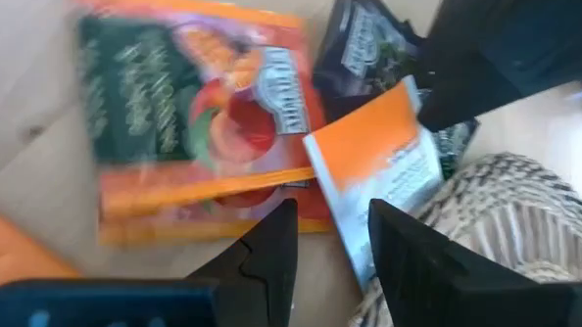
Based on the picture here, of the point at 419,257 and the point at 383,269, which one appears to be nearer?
the point at 419,257

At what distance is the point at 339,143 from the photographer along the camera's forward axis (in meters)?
0.113

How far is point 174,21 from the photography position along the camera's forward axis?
0.319 feet

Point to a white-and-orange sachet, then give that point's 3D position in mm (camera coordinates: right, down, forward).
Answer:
(381,168), at (34, 2, 120)

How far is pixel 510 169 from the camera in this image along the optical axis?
0.183 metres

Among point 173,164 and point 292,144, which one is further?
point 292,144

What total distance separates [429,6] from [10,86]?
0.204 m

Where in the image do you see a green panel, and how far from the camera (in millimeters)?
(133,95), 86 millimeters

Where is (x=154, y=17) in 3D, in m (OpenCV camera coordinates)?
(-0.040, -0.043, 0.094)

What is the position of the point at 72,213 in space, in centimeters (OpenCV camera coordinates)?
(-5.4, 1.2, 7.8)

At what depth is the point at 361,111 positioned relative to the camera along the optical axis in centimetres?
11.9

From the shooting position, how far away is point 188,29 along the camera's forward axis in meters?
0.099

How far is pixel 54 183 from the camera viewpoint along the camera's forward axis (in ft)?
0.256

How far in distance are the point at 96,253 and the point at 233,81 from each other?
61mm

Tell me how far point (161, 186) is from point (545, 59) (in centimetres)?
12.2

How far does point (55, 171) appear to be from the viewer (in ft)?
0.258

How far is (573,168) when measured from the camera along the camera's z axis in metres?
0.263

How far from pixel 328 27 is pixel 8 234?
11.9cm

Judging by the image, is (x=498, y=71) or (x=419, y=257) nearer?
(x=419, y=257)
